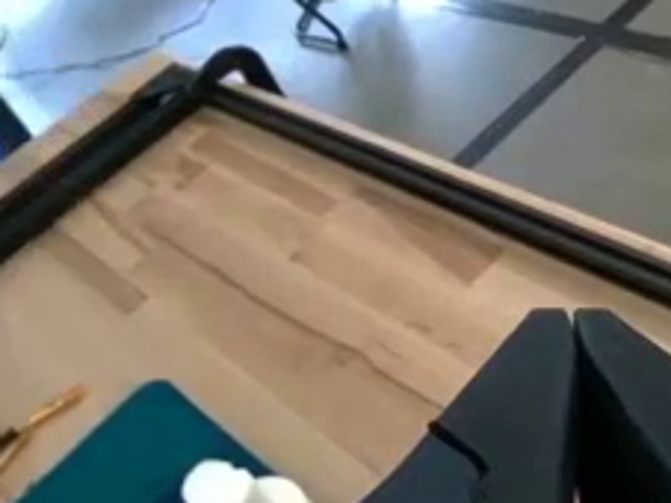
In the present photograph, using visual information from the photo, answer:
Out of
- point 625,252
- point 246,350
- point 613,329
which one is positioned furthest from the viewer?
point 246,350

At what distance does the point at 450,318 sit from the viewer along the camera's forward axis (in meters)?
0.64

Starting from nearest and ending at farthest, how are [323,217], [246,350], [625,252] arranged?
[625,252] < [246,350] < [323,217]

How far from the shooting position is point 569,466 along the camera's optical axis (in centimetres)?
7.1

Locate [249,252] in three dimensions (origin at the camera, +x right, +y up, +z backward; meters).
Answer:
(-0.065, 0.000, -0.793)

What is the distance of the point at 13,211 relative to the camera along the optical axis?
0.99 m

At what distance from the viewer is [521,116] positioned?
2.20 m

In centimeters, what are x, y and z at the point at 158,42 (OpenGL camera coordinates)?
(-57.6, 69.9, -331.5)

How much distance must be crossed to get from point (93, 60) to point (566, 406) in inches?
138.44

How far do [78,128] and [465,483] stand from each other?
3.400ft

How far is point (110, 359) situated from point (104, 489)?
17.1cm

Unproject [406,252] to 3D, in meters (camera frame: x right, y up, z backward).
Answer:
(0.054, -0.001, -0.707)

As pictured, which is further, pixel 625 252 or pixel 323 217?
pixel 323 217

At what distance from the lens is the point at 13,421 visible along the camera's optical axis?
2.526ft

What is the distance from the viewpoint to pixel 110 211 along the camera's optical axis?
0.94 meters

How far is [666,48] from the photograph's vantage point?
2137mm

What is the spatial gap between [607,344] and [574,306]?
1.709ft

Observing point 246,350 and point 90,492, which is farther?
point 246,350

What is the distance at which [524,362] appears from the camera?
0.09 metres

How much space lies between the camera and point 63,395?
2.511ft

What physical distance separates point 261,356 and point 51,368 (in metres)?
0.20

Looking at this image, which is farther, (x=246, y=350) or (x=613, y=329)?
(x=246, y=350)
